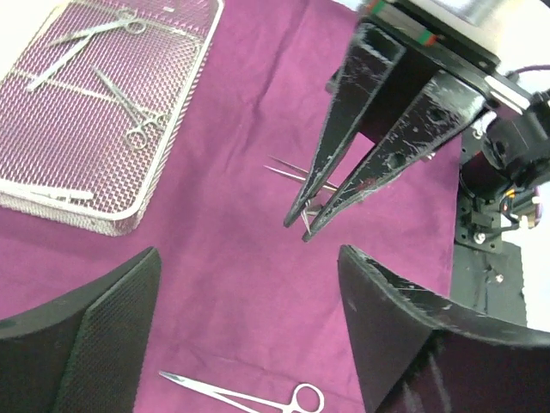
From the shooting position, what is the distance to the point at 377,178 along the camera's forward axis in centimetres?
19.4

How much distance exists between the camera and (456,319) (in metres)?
0.079

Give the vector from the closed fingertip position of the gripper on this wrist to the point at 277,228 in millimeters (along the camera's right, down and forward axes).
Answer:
(12, 6, 290)

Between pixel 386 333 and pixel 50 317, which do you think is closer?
pixel 50 317

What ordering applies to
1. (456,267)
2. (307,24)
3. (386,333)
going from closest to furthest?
1. (386,333)
2. (456,267)
3. (307,24)

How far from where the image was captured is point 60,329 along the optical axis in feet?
0.229

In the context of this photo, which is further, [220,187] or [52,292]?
[220,187]

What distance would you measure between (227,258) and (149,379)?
0.462ft

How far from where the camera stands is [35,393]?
6.2 cm

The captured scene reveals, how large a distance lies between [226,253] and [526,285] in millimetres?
381

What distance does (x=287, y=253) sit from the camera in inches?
16.86

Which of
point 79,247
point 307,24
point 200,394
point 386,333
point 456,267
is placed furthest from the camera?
point 307,24

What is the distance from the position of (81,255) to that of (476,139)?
0.556 meters

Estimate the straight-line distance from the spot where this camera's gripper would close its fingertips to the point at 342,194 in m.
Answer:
0.079

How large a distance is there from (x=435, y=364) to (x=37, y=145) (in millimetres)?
459

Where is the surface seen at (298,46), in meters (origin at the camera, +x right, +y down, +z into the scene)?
(0.035, -0.247, 0.575)

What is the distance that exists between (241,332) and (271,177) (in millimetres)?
189

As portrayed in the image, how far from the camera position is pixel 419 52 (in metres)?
0.154

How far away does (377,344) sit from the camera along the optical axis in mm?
109

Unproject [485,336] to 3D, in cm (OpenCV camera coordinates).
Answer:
(3.5, 2.2, 6.4)

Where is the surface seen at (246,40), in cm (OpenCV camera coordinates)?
(-4.4, -24.9, 55.6)

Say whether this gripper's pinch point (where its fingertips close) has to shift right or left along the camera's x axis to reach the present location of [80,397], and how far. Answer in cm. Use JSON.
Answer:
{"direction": "left", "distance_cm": 3.2}

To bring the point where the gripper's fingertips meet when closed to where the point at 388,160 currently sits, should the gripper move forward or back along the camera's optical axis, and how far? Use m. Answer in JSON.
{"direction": "forward", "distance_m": 0.038}

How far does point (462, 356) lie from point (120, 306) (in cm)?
8.5

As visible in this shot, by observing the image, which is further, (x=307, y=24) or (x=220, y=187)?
(x=307, y=24)

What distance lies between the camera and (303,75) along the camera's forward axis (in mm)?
552

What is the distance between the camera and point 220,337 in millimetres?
372
